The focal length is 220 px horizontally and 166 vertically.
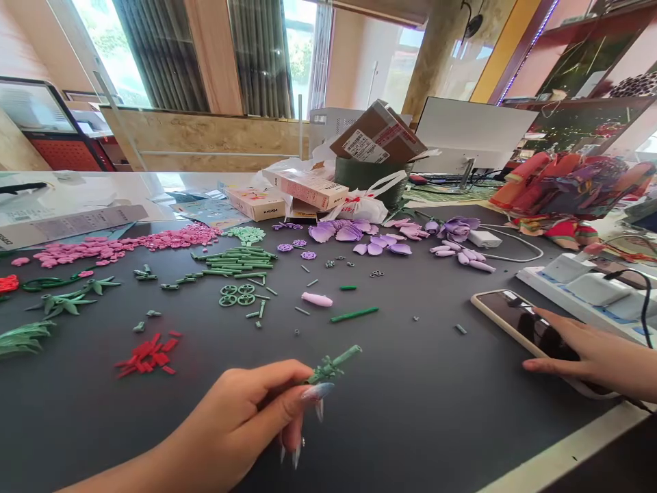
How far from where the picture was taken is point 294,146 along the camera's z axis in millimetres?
2170

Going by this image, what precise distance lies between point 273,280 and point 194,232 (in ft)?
0.839

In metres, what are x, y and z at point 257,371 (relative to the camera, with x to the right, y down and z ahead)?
(-0.050, 0.119, 0.152)

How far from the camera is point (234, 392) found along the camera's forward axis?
135mm

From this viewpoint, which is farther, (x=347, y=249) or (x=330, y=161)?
(x=330, y=161)

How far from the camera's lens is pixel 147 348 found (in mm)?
231

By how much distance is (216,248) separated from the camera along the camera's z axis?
1.387 ft

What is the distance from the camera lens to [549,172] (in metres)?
0.669

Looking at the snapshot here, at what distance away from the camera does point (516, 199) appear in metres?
0.728

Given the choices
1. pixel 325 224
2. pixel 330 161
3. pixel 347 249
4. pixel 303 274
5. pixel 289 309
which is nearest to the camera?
pixel 289 309

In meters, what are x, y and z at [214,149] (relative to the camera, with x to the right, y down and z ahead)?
(-1.143, -1.288, 2.147)

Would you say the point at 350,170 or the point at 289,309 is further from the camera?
the point at 350,170

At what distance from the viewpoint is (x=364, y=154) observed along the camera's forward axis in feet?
2.068

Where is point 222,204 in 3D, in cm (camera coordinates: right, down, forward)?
(-31.1, -16.3, 63.2)

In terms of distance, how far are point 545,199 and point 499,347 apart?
2.471 feet

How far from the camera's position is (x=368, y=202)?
0.580 m

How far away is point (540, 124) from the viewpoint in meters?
2.432

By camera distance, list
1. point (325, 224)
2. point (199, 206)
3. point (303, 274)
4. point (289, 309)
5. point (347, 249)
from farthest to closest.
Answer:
point (199, 206), point (325, 224), point (347, 249), point (303, 274), point (289, 309)

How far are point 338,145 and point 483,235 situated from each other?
1.693 ft

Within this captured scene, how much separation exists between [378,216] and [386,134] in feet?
0.943

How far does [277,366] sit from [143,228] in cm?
53.3

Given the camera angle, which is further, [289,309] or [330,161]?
[330,161]

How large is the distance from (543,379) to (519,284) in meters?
0.220
